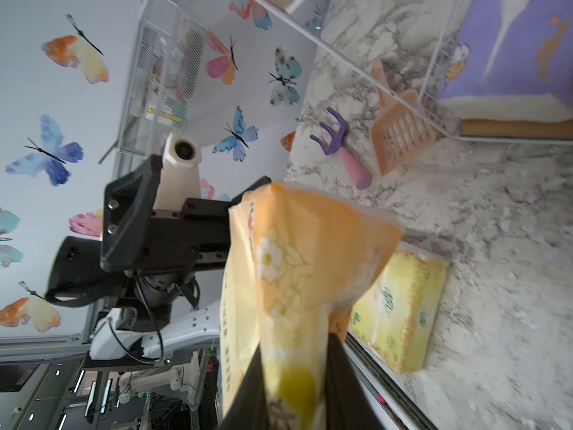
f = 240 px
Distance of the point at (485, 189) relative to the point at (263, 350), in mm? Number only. 288
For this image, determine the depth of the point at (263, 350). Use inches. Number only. 2.7
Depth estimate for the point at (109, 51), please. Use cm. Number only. 54.0
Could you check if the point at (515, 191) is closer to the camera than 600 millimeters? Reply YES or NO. YES
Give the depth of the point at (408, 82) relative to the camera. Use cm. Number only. 35.9
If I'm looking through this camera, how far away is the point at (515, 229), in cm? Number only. 22.1
